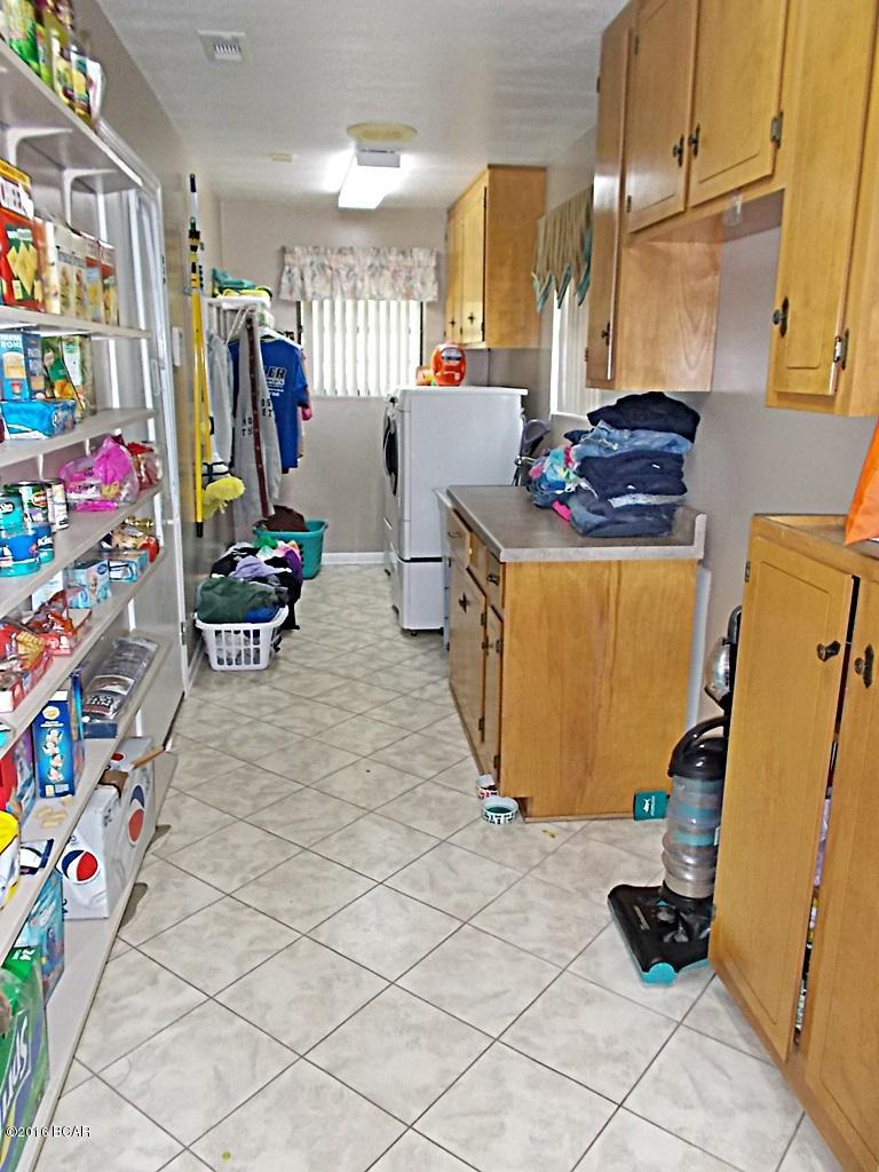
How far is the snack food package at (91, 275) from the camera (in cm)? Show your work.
Edges: (90, 238), (94, 322)
Actual size ≈ 21.6 cm
Size in pixels = √((94 - 90)² + (322 - 238)²) = 84 px
Focal length ≈ 880 px
Distance = focal length × actual size / size in pixels = 880 × 21.6 / 84 = 226.3 cm
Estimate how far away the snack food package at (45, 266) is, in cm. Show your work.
Edges: (45, 220), (49, 313)
Actual size ≈ 18.1 cm
Size in pixels = √((49 - 45)² + (313 - 220)²) = 93 px
Distance = focal length × actual size / size in pixels = 880 × 18.1 / 93 = 171.3 cm
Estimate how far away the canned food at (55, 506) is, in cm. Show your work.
Edges: (55, 480), (60, 530)
Actual size ≈ 12.4 cm
Size in pixels = √((60 - 55)² + (530 - 480)²) = 50 px
Distance = focal length × actual size / size in pixels = 880 × 12.4 / 50 = 218.2 cm
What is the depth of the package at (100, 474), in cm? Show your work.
Edges: (61, 474), (137, 474)
Actual size ≈ 19.3 cm
Size in pixels = 137 - 61 = 76 px
Distance = focal length × actual size / size in pixels = 880 × 19.3 / 76 = 223.5 cm
